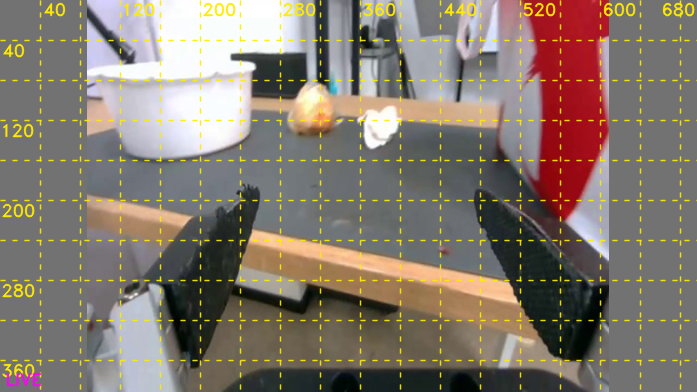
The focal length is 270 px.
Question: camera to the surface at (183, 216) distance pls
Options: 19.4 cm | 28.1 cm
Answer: 28.1 cm

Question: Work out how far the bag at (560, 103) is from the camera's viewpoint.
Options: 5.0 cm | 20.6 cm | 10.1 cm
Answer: 20.6 cm

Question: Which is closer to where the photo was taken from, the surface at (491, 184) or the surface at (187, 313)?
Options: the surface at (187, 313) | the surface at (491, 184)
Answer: the surface at (187, 313)

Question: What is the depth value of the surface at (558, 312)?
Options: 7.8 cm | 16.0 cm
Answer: 7.8 cm

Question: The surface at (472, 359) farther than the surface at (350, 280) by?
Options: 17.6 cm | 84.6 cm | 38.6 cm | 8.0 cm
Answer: 84.6 cm

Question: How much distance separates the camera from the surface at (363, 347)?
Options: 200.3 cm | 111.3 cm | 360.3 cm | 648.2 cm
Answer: 111.3 cm

